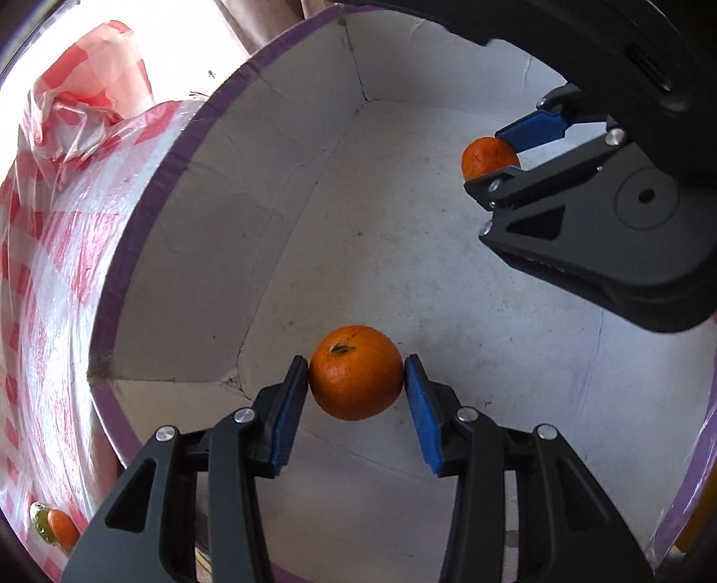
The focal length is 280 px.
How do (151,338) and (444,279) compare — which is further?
(444,279)

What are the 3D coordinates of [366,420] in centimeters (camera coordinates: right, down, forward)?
(0.5, 7.5, 15.4)

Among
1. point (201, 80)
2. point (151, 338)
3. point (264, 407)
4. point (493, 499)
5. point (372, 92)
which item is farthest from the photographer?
point (372, 92)

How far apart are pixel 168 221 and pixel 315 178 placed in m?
0.130

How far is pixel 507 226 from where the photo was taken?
74 mm

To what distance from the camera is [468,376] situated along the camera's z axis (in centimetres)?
14.9

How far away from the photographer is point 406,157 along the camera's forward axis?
199 millimetres

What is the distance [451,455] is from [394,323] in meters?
0.107

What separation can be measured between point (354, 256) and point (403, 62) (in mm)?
180

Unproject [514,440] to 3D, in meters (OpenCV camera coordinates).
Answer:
(0.050, 0.046, 0.068)

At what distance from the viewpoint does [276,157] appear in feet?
0.542

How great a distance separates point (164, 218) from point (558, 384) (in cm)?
23.8

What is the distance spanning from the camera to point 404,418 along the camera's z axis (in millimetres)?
150

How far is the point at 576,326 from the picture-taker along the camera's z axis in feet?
0.453

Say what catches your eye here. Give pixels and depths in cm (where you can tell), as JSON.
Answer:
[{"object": "red-and-white checked tablecloth", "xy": [41, 251]}, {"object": "greenish fruit", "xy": [39, 523]}, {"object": "green stem scar", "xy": [340, 348], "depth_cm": 10.2}]

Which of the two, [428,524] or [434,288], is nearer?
[428,524]

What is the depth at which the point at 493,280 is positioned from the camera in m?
0.160

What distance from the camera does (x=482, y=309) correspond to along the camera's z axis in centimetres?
15.7
